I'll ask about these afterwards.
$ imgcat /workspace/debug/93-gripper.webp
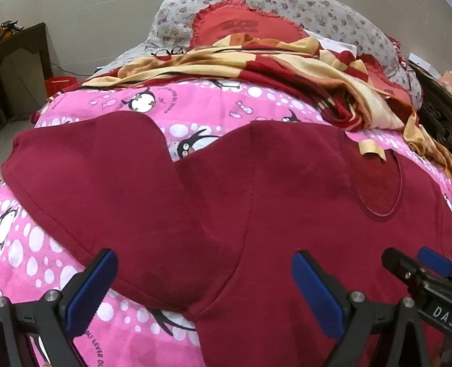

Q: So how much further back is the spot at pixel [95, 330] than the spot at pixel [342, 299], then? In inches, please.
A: 1.5 in
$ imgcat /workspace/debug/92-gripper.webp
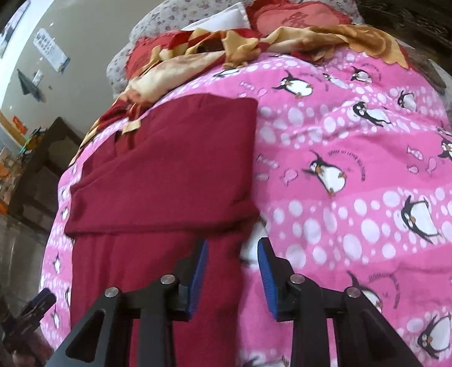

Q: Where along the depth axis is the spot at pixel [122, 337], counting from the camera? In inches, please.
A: 1.8 in
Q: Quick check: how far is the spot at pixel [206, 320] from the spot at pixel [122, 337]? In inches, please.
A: 4.2 in
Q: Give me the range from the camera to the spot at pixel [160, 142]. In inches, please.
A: 9.9 in
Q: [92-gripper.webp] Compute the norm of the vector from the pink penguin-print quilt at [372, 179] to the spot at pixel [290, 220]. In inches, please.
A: 3.8 in
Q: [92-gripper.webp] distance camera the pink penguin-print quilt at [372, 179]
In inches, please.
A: 5.9 in
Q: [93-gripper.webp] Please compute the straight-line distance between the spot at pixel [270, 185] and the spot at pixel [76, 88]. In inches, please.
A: 14.0 in
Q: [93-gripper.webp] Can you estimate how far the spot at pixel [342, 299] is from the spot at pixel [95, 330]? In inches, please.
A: 6.2 in
